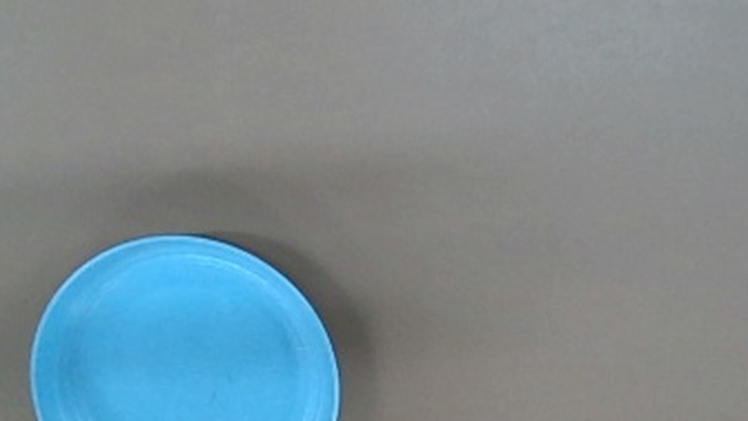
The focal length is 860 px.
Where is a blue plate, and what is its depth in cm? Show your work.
Location: (185, 386)
Edge pixels: (32, 383), (339, 383)
Size in pixels = 339 - 32 = 307 px
Actual size ≈ 19.8 cm
Depth = focal length · actual size / size in pixels = 860 · 19.8 / 307 = 55.5 cm
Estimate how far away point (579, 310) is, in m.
0.556
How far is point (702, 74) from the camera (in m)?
0.526
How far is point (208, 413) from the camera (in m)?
0.572
